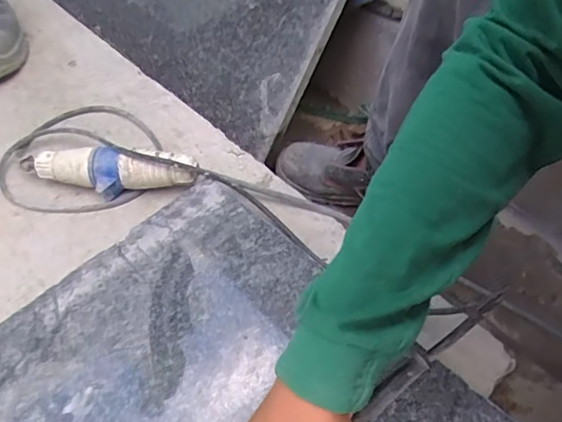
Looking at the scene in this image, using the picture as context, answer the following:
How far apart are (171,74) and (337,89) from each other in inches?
12.05

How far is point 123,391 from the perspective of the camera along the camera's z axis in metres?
0.44

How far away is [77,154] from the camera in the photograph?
59.6 centimetres

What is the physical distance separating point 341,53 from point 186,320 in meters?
0.55

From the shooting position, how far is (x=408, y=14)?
47.1 cm

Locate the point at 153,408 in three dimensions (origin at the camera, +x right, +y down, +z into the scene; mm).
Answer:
(-110, 171, 436)

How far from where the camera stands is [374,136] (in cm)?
64.8

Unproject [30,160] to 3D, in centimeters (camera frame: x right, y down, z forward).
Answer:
(-31.3, -6.3, 62.6)

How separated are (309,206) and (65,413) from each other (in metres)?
0.33

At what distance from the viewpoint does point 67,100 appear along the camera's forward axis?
0.74m

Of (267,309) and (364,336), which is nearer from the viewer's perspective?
(364,336)

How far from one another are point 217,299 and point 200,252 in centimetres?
5.8

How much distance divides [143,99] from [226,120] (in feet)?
0.50

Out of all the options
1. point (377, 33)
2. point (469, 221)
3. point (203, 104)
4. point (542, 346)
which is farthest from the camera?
point (203, 104)

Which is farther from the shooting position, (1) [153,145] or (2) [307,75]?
(2) [307,75]

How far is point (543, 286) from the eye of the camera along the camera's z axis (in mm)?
735

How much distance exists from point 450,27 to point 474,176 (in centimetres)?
19.7

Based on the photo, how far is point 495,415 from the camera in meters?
0.43

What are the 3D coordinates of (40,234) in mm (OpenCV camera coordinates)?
(-281, 27, 586)

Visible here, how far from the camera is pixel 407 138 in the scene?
0.30m

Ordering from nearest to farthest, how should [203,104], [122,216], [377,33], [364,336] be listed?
[364,336], [122,216], [377,33], [203,104]

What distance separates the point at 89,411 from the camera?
1.427 feet

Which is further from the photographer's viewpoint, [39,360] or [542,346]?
[542,346]
